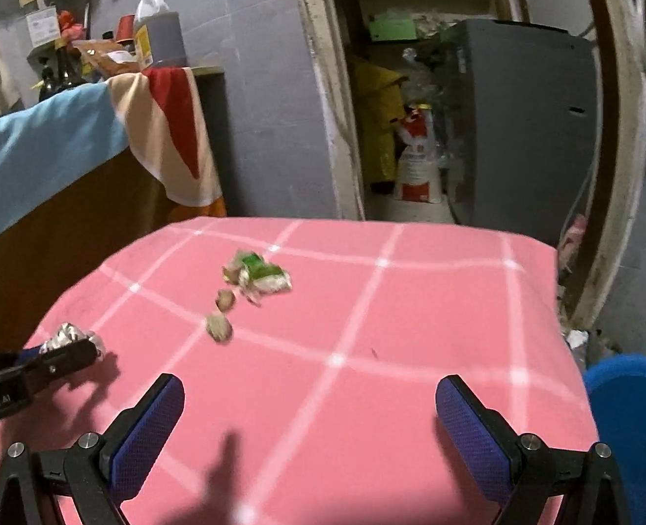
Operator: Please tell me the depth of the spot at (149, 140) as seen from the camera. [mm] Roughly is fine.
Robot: ~386 mm
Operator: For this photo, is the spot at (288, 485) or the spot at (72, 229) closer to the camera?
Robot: the spot at (288, 485)
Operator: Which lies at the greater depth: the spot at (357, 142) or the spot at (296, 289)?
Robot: the spot at (357, 142)
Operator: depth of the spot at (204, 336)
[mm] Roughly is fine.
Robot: ~201 mm
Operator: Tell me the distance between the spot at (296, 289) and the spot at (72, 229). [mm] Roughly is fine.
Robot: ~302 mm
